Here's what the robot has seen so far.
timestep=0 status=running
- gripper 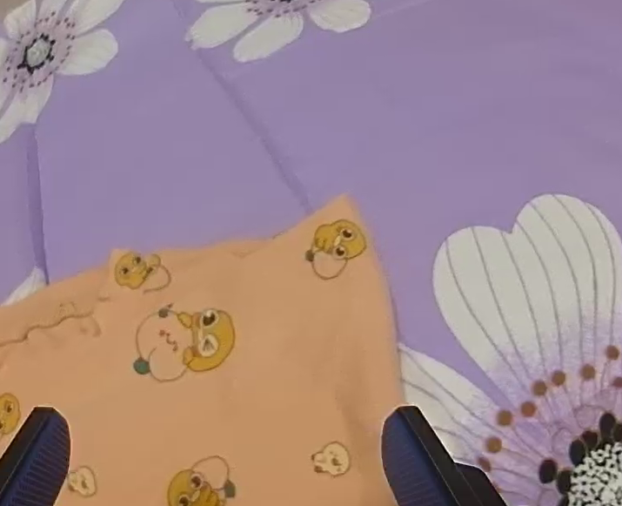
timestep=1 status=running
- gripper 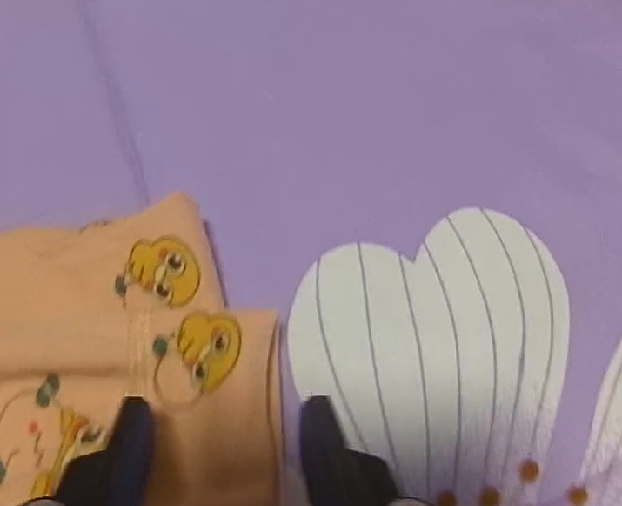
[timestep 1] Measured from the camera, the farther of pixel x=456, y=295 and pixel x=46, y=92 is pixel x=46, y=92.
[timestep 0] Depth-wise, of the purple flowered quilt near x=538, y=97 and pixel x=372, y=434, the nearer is pixel x=372, y=434.
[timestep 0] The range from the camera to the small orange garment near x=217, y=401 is 7.8 inches.
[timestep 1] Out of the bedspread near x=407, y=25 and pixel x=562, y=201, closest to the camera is pixel x=562, y=201.
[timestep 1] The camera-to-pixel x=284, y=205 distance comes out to 7.2 inches.
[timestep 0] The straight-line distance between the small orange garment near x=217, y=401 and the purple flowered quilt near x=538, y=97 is 9.6 inches.
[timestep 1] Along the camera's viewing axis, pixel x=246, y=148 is 7.8 inches out.
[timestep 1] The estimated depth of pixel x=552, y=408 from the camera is 5.3 inches.
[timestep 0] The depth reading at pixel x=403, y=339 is 8.0 inches.
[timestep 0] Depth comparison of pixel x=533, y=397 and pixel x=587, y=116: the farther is pixel x=587, y=116.
